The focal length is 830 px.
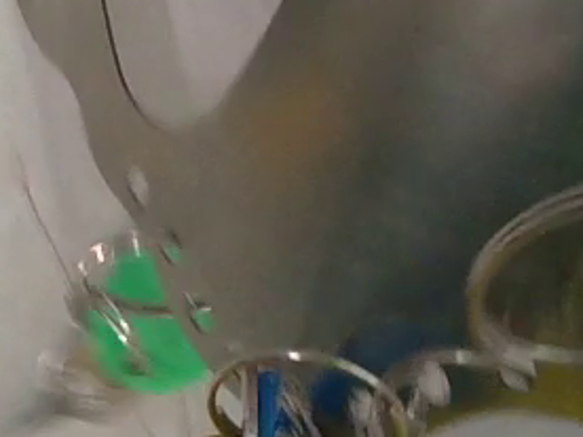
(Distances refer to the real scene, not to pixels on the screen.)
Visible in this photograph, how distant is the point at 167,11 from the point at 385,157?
0.042 m

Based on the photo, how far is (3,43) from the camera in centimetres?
12.7

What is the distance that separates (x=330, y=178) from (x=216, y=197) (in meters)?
0.017

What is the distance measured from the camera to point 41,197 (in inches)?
5.12

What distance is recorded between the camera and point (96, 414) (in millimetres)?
135

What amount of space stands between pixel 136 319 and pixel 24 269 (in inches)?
0.77

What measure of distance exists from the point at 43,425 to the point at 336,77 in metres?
0.073

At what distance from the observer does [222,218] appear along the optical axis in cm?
12.0

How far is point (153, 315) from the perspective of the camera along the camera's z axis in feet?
0.421

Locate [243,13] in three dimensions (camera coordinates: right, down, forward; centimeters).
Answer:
(-0.8, -3.3, 13.3)

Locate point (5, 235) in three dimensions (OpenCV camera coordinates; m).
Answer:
(-0.045, 0.003, 0.130)

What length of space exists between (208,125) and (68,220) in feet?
0.089

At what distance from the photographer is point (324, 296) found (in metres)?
0.119

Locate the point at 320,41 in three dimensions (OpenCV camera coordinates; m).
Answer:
(0.004, -0.027, 0.125)

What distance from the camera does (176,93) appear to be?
0.434 feet

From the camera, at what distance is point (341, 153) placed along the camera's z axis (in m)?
0.122

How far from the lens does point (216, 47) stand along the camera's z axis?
0.133m
